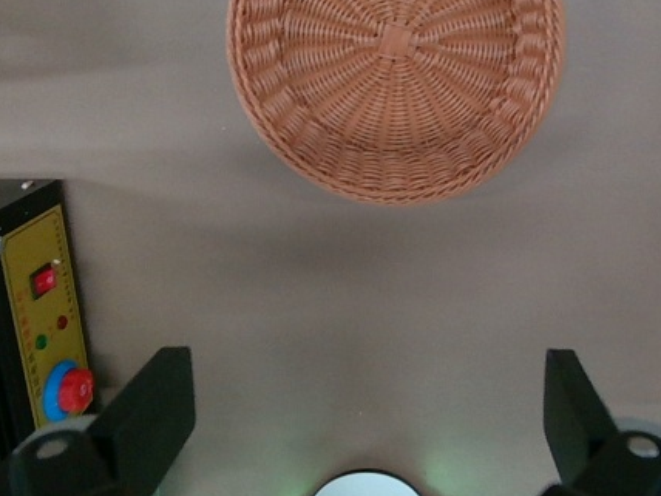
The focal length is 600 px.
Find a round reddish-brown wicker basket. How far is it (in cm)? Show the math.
Location: (399, 22)
Edge pixels: (229, 32), (562, 32)
Size in pixels = 562 - 229 = 333 px
Physical size: about 28.8 cm
Depth = focal length * physical size / size in pixels = 600 * 28.8 / 333 = 51.9 cm
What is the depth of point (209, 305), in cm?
64.8
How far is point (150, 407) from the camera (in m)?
0.12
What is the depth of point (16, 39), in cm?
57.1
